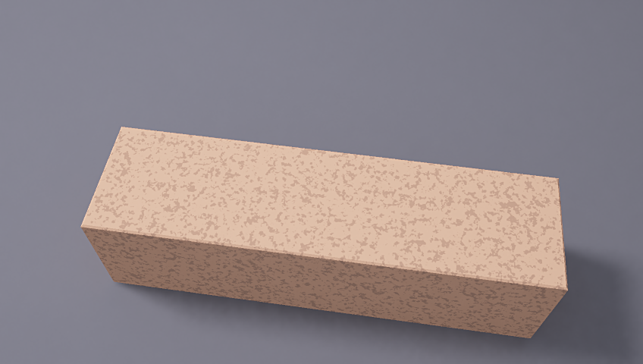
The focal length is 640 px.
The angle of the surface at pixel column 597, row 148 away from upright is 90 degrees.
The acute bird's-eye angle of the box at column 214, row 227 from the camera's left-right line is 8 degrees.
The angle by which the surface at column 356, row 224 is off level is 0 degrees.
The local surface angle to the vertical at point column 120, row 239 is 0 degrees.
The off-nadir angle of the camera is 34 degrees.
